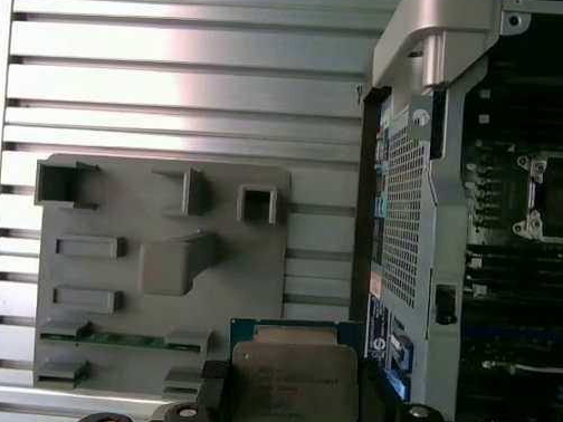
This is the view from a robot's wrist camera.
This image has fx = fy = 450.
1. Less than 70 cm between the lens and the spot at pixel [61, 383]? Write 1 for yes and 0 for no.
1
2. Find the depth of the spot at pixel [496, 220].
~36.9 cm
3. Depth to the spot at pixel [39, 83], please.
~39.4 cm
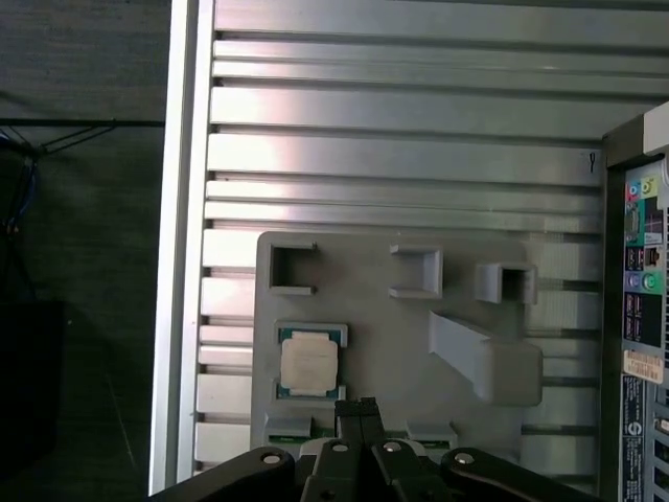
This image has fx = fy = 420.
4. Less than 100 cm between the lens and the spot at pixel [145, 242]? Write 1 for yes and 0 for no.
0
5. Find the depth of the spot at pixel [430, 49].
~34.7 cm
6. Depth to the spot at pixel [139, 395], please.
~117.5 cm
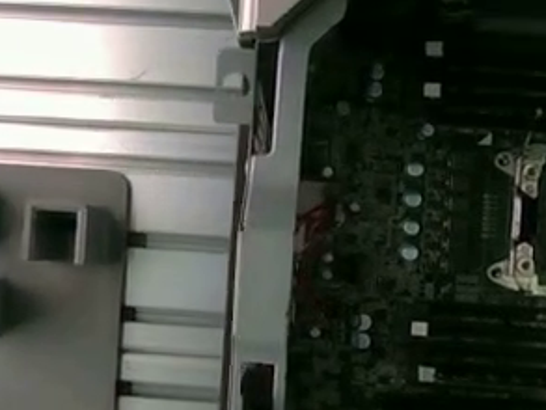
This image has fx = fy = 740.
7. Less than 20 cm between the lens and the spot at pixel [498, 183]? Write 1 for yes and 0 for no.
0
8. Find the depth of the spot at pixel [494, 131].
~37.1 cm
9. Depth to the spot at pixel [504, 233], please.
~36.8 cm
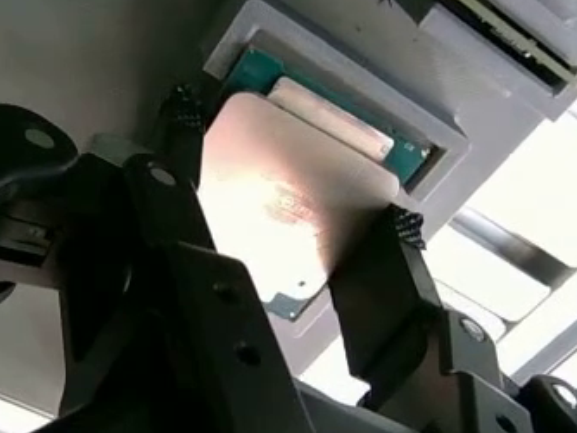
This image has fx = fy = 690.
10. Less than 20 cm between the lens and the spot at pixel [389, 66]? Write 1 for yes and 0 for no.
1
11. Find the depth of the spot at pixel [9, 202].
~9.8 cm
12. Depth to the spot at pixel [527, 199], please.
~18.2 cm
